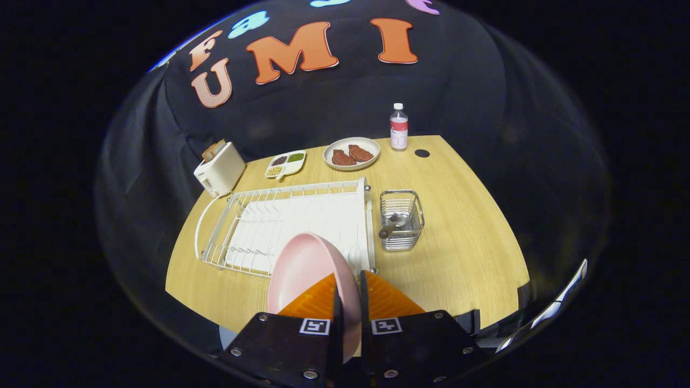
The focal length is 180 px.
The scene depth at the wooden table seen at (463, 254) is 29.1 cm.
From where the picture was taken, the white toaster seen at (219, 169) is about 47.7 cm away.
The distance between the lens and the spot at (359, 81) is 49.1 cm.
In camera coordinates, the spot at (295, 193) has a depth of 48.8 cm.
The distance from the white toaster seen at (219, 169) to the wooden table seen at (463, 254) is 74.6 cm.
From where the picture was taken, the spot at (356, 95) is about 54.2 cm away.
The spot at (422, 270) appears at a camera distance of 28.8 cm.
